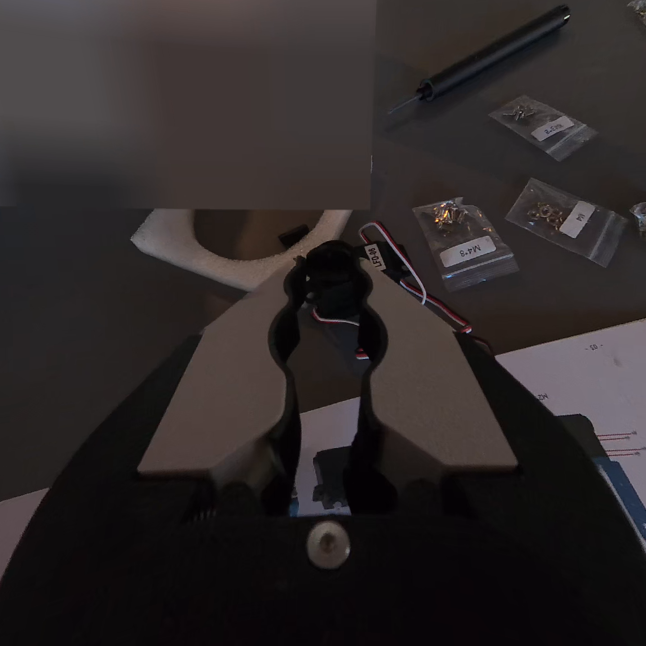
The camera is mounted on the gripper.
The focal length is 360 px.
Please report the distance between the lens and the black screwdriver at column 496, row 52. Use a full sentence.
From where the picture was taken, the black screwdriver at column 496, row 52 is about 26 cm away.

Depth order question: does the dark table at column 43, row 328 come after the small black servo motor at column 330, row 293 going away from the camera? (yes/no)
Yes.

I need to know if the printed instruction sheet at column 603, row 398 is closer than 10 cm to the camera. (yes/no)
No.

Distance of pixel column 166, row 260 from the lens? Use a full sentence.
The camera is separated from pixel column 166, row 260 by 22 cm.

